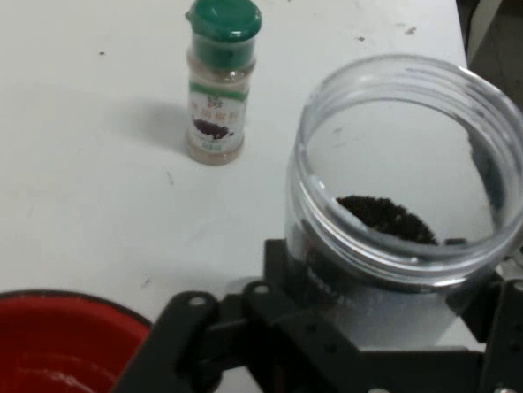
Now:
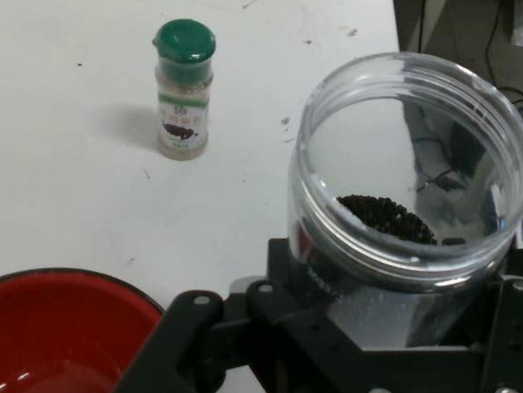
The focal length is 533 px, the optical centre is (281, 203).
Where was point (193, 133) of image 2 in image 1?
[228, 132]
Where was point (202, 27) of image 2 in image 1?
[246, 1]
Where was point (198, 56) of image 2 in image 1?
[239, 33]
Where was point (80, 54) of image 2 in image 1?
[103, 40]
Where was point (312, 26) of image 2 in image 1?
[365, 22]
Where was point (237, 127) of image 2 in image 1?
[277, 130]
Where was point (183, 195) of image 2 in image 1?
[212, 206]
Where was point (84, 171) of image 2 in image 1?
[97, 173]
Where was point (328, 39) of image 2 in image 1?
[384, 36]
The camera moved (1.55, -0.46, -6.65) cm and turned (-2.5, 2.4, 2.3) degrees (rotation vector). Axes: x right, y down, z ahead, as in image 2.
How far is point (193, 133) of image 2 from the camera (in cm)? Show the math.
Match in image 1: (228, 132)
Lens distortion: small
Corrected for the turn = (228, 132) rotated by (2.5, -2.4, -2.3) degrees = (202, 110)
Parallax in y = 110 - 133 = -23 px
Pixels from centre = 110 - 203 = -93 px
Depth = (focal length * move down - pixels from centre * move ahead) / parallax = (533 * (-0.46) - (-93) * (-6.65)) / (-23) = (-245.18 - 618.45) / (-23) = -863.63 / (-23) = 37.5 cm
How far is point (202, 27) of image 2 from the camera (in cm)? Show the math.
Match in image 1: (246, 1)
Lens distortion: small
Corrected for the turn = (246, 1) rotated by (2.5, -2.4, -2.3) degrees = (214, -25)
Parallax in y = -25 - 27 = -52 px
Pixels from centre = -25 - 203 = -228 px
Depth = (focal length * move down - pixels from centre * move ahead) / parallax = (533 * (-0.46) - (-228) * (-6.65)) / (-52) = (-245.18 - 1516.2) / (-52) = -1761.38 / (-52) = 33.9 cm
